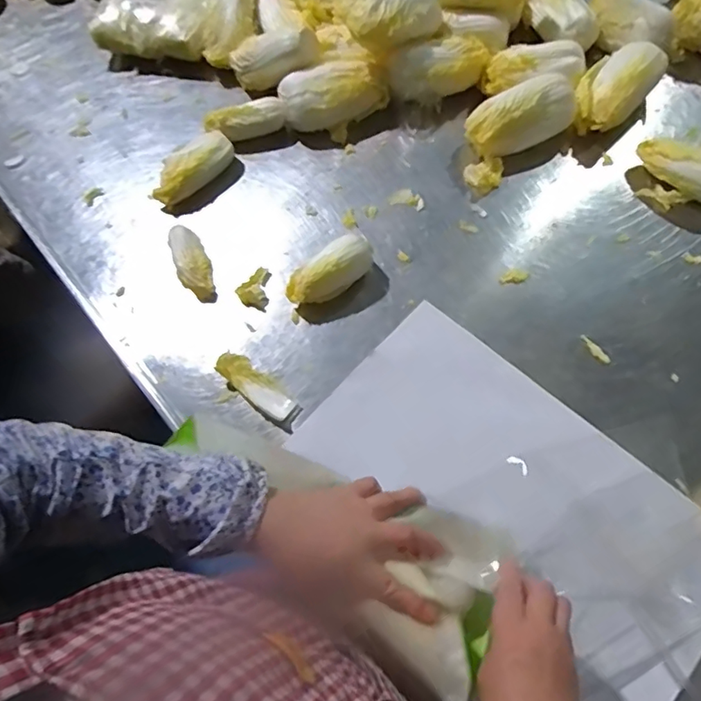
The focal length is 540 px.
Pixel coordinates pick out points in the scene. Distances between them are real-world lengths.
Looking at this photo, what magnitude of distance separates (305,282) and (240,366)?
12.7 centimetres

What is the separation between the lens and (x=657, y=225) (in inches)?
27.20

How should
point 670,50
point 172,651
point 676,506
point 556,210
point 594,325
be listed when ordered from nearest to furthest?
point 172,651
point 676,506
point 594,325
point 556,210
point 670,50

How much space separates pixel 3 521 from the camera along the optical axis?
1.136ft

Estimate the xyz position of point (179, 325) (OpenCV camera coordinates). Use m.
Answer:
(-0.217, -0.031, 0.687)

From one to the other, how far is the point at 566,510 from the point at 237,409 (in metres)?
0.37

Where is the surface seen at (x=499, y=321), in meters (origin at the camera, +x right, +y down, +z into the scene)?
(0.180, -0.035, 0.656)

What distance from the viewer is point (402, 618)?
42.4 centimetres

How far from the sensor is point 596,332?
0.64 m

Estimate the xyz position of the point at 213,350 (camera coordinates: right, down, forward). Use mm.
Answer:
(-170, 0, 671)

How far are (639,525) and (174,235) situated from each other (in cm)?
64.4

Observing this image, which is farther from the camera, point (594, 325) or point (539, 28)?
point (539, 28)

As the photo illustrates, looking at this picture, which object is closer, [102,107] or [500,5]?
[500,5]

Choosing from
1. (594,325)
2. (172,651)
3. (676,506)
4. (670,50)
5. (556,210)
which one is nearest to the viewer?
(172,651)

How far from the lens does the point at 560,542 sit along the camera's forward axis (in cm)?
54.5

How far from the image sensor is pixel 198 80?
870 millimetres

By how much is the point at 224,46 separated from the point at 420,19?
0.30 m

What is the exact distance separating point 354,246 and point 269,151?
26.4cm

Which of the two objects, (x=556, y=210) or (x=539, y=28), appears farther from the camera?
(x=539, y=28)

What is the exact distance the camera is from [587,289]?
660mm

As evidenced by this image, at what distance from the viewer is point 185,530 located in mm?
416

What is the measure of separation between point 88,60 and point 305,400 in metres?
0.70

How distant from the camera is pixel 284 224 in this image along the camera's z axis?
73.4cm
